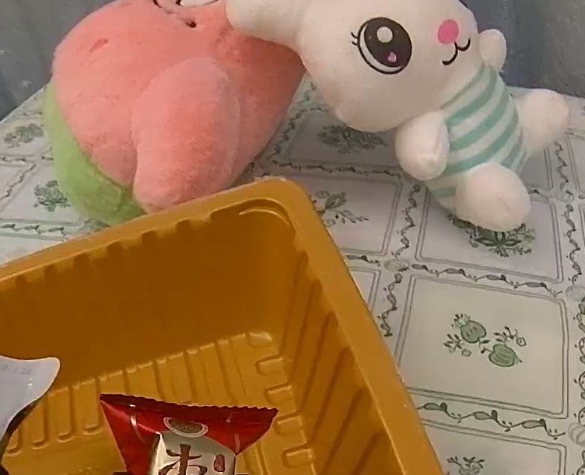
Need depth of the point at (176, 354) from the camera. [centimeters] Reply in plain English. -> Measured from the camera, the point at (176, 354) is 27.0 centimeters away.
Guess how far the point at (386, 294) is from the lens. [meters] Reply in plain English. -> Looking through the camera, the point at (386, 294) is about 0.297 meters away.
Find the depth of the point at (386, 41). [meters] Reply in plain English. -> The range from the camera to the point at (386, 41) is 0.277 meters.
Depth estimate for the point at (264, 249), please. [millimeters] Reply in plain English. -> Looking through the camera, the point at (264, 249) is about 253 millimeters away.
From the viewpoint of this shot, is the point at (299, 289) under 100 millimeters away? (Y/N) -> N.
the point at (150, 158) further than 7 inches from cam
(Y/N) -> Y.
